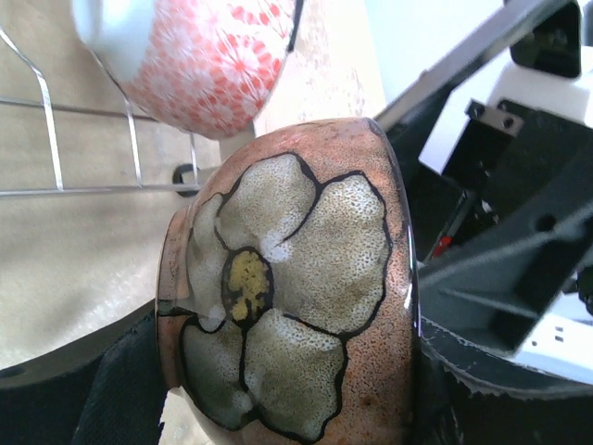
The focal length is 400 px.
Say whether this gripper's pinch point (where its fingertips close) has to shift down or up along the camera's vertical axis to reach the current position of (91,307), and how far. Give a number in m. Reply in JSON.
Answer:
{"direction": "down", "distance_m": 0.021}

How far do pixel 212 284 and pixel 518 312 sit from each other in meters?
0.13

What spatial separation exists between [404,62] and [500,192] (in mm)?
472

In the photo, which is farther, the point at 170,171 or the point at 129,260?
the point at 170,171

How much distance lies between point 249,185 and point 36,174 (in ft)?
0.51

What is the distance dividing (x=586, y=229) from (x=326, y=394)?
0.13m

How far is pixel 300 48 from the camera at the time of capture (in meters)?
0.42

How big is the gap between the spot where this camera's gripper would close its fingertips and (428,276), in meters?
0.06

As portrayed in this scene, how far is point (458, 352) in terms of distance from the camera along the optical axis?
0.09 meters

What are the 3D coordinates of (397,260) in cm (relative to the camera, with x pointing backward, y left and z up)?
(-8.6, -2.2, -0.8)

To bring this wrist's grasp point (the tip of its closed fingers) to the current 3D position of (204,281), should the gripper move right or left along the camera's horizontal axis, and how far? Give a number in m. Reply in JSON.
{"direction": "left", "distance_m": 0.018}

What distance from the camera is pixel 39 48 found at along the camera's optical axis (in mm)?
206

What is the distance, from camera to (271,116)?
0.37 metres

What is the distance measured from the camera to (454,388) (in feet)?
0.24

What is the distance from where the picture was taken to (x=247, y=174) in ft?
0.35

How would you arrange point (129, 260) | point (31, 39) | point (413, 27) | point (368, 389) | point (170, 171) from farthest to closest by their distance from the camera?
point (413, 27)
point (170, 171)
point (129, 260)
point (31, 39)
point (368, 389)

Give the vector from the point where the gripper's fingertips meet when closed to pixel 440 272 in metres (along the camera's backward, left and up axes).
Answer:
(-0.003, -0.061, 0.008)

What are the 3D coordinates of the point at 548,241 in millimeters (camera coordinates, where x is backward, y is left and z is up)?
(-152, -98, -7)

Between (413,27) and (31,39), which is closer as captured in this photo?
(31,39)

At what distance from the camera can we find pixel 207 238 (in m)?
0.11

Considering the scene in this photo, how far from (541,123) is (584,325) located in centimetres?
33.0

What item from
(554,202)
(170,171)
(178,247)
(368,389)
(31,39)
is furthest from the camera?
(170,171)

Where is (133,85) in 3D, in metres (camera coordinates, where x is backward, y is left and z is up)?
(-0.165, 0.067, 0.057)

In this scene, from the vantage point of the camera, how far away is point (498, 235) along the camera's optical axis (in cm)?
15.2

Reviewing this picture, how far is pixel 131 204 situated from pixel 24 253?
0.216ft

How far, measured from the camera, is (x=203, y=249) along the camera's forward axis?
10.7 cm
